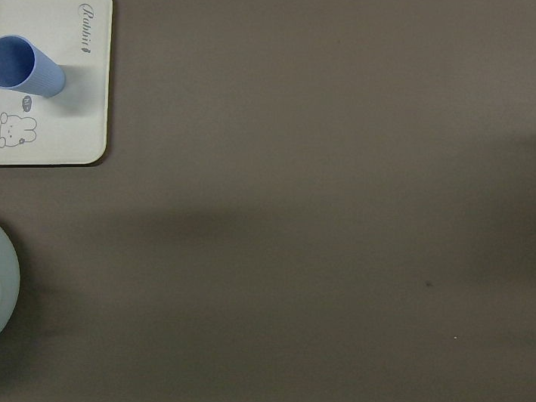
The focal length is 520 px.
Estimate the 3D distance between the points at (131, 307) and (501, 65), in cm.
72.8
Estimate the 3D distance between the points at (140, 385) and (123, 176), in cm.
33.3
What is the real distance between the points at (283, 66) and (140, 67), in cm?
24.2
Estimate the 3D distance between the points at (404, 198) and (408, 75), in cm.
20.7
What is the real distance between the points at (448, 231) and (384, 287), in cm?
13.8
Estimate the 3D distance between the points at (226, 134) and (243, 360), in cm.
36.3
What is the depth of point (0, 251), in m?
0.774
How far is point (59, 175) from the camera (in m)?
0.850
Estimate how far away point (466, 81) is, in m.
0.877
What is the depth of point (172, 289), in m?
0.839
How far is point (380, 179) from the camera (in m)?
0.851
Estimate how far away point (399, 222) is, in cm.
84.7
